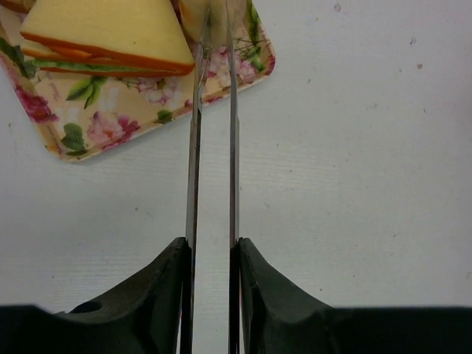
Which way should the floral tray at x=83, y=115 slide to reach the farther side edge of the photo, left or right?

right

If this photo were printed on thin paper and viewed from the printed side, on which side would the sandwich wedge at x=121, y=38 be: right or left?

left

